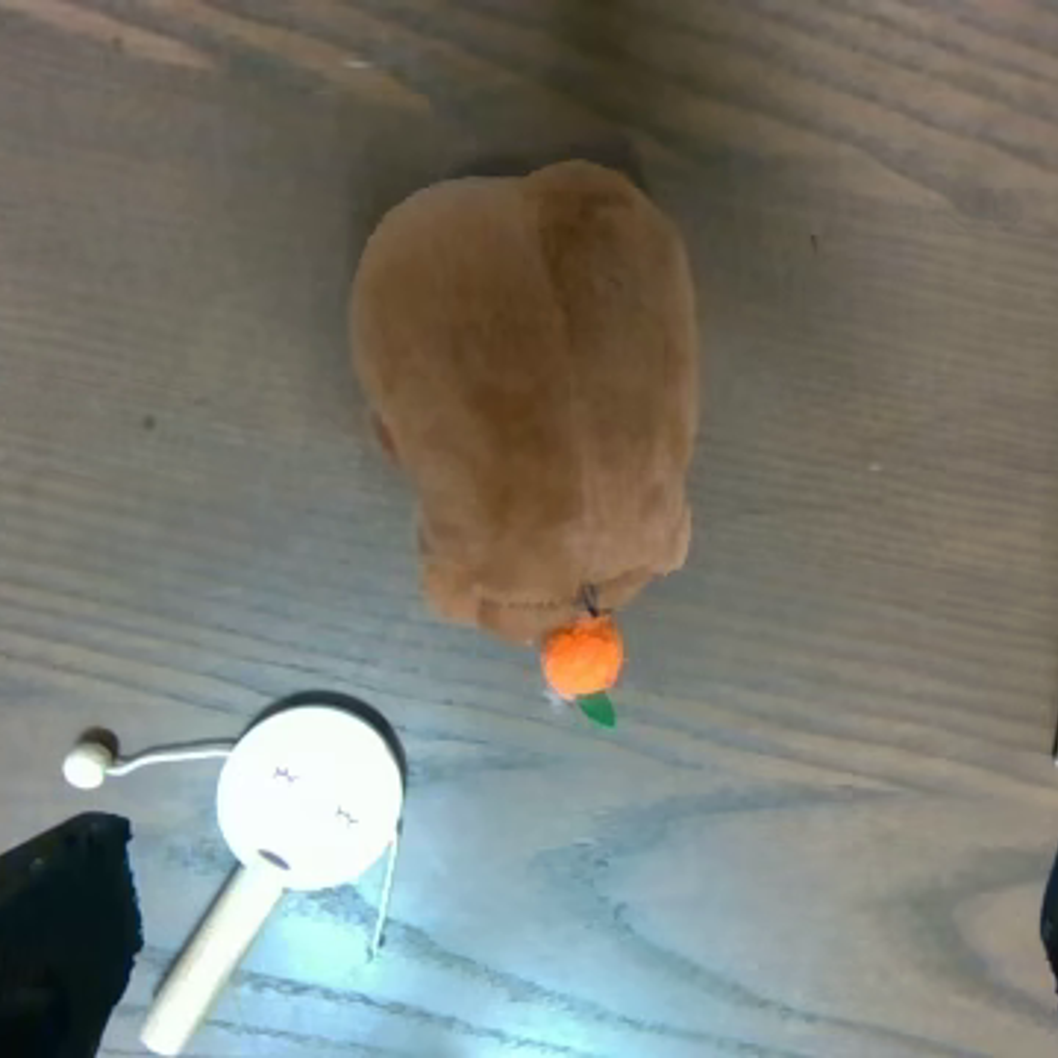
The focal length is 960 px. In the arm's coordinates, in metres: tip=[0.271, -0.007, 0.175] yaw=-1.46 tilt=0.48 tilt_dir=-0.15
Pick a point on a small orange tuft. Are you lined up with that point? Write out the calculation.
Small orange tuft: pixel (580, 659)
Spot straight below the gripper: (489, 651)
Offset right in the image: about 0.020 m
Offset up in the image: about 0.004 m
Image right, in the arm's axes = (cos(yaw), sin(yaw)) = (cos(-1.46), sin(-1.46)) = (0.111, -0.994)
Image up, in the arm's axes = (-sin(yaw), cos(yaw)) = (0.994, 0.111)
Move = offset right * image right + offset up * image up = 0.020 * (0.111, -0.994) + 0.004 * (0.994, 0.111) = (0.006, -0.019) m
Goal = tip + move = (0.271, -0.007) + (0.006, -0.019) = (0.277, -0.026) m
Length of the move = sqrt(0.006^2 + (-0.019)^2) = 0.01992 m
Lined up (within 0.02 m)? 0.01992 < 0.02, so yes
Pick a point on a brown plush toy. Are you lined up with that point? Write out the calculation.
Brown plush toy: pixel (527, 398)
Spot straight below the gripper: (489, 651)
Offset right in the image: about 0.003 m
Offset up in the image: about 0.063 m
Image right, in the arm's axes = (cos(yaw), sin(yaw)) = (cos(-1.46), sin(-1.46)) = (0.111, -0.994)
Image up, in the arm's axes = (-sin(yaw), cos(yaw)) = (0.994, 0.111)
Move = offset right * image right + offset up * image up = 0.003 * (0.111, -0.994) + 0.063 * (0.994, 0.111) = (0.063, 0.004) m
Goal = tip + move = (0.271, -0.007) + (0.063, 0.004) = (0.334, -0.003) m
Length of the move = sqrt(0.063^2 + 0.004^2) = 0.063 m
Lined up (within 0.02 m)? 0.063 >= 0.02, so no
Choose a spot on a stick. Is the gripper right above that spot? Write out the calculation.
Stick: pixel (307, 794)
Spot straight below the gripper: (489, 651)
Offset right in the image: about -0.052 m
Offset up in the image: about -0.039 m
Image right, in the arm's axes = (cos(yaw), sin(yaw)) = (cos(-1.46), sin(-1.46)) = (0.111, -0.994)
Image up, in the arm's axes = (-sin(yaw), cos(yaw)) = (0.994, 0.111)
Move = offset right * image right + offset up * image up = -0.052 * (0.111, -0.994) + (-0.039) * (0.994, 0.111) = (-0.045, 0.047) m
Goal = tip + move = (0.271, -0.007) + (-0.045, 0.047) = (0.226, 0.040) m
Length of the move = sqrt((-0.045)^2 + 0.047^2) = 0.065 m
Lined up (within 0.02 m)? 0.065 >= 0.02, so no
